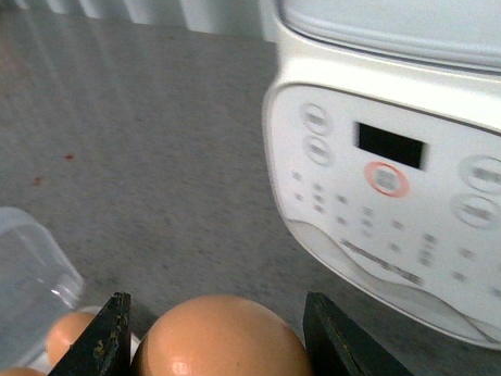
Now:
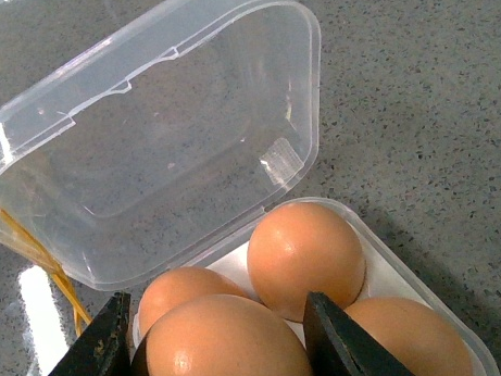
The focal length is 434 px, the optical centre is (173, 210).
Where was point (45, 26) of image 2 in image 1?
out of view
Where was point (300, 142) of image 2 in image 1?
[73, 276]
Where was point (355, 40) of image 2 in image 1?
[128, 194]
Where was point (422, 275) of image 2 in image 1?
hidden
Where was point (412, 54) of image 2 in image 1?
[159, 201]
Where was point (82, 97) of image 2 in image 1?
out of view
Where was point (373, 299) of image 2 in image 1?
hidden
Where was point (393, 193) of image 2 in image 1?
[150, 294]
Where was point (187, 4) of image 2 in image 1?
out of view
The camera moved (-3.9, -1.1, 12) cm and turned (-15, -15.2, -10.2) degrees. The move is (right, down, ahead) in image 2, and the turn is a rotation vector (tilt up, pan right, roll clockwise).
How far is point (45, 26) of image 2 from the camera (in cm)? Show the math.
In image 1: out of view, so can't triangulate
Depth by eye ≈ 48.0 cm
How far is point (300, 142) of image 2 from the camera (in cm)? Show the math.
In image 1: (73, 276)
Lens distortion: small
Without the rotation = (73, 276) rotated by (15, 15.2, 10.2) degrees = (190, 153)
Shift in x = 190 - 300 = -110 px
Pixels from centre = 190 - 173 = 17 px
Depth = (focal length * move right - pixels from centre * move ahead) / shift = (434 * (-3.9) - 17 * 12) / (-110) = (-1692.6 - 204) / (-110) = -1896.6 / (-110) = 17.2 cm
